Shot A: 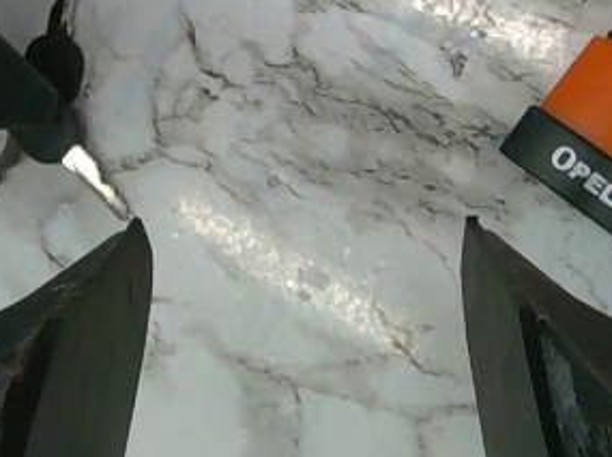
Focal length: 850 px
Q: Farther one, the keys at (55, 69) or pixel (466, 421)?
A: The keys at (55, 69)
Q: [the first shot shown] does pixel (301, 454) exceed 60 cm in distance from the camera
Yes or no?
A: No
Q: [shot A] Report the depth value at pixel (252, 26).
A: 27.3 cm
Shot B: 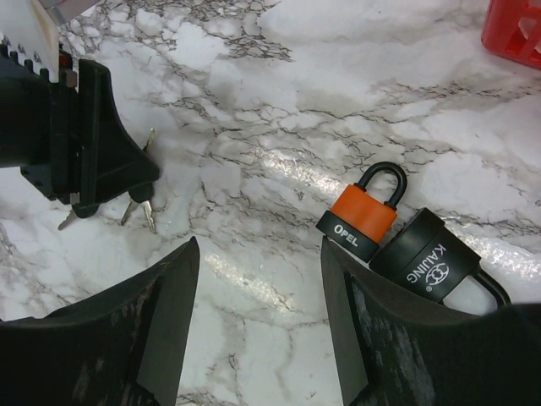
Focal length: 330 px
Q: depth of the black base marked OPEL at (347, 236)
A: 23.5 cm
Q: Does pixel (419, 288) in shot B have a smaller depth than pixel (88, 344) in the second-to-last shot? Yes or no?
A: No
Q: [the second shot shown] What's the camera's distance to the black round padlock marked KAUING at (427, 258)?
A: 21.5 cm
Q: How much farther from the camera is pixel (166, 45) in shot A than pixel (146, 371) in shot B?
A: 19.8 cm
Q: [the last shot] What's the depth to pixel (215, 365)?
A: 28.5 cm
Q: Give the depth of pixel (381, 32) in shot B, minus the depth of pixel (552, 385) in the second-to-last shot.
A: 17.5 cm
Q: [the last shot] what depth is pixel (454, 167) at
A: 23.9 cm
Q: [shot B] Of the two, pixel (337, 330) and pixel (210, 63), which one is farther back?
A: Pixel (210, 63)
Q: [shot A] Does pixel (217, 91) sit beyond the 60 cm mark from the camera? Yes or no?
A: No
